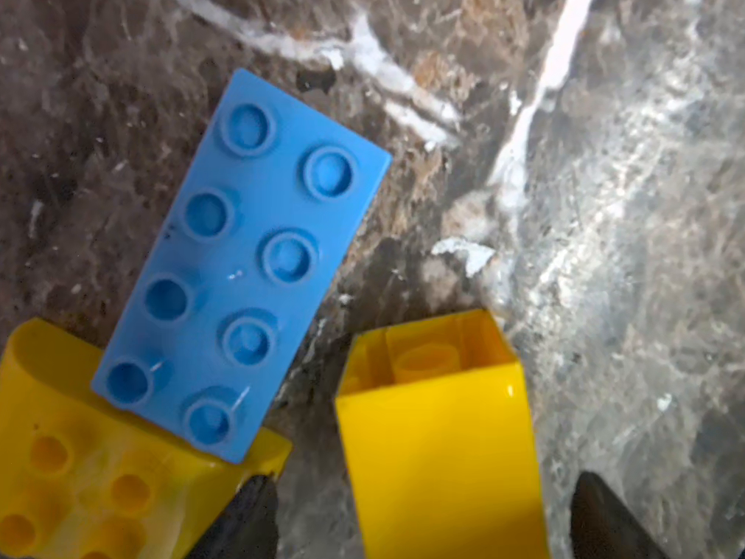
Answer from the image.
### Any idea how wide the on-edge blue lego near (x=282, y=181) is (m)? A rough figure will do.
about 0.03 meters

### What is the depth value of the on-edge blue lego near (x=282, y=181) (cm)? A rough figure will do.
about 9 centimeters

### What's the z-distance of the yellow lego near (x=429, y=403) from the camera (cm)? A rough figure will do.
about 8 centimeters

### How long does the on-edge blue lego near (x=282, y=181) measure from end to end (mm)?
about 63 millimeters

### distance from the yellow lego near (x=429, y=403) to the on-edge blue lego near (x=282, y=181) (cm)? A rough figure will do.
about 4 centimeters

